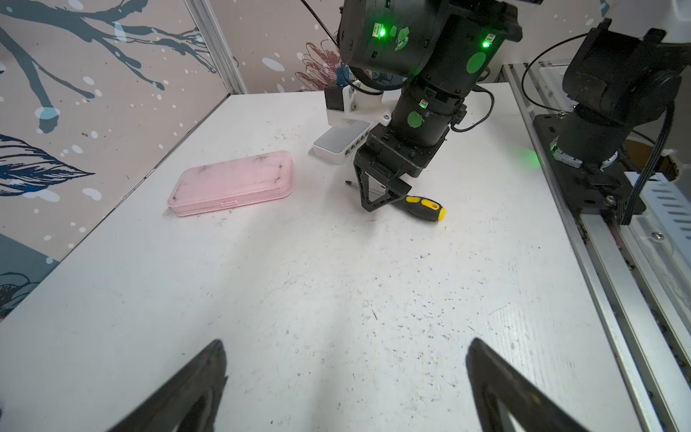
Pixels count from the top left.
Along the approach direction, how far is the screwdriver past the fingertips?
8.8 inches

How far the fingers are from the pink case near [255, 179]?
13.4 inches

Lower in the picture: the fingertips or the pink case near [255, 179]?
the fingertips

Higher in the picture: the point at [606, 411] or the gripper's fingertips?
the gripper's fingertips

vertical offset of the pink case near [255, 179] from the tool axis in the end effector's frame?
down by 1.7 inches

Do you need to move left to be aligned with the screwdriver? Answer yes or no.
no

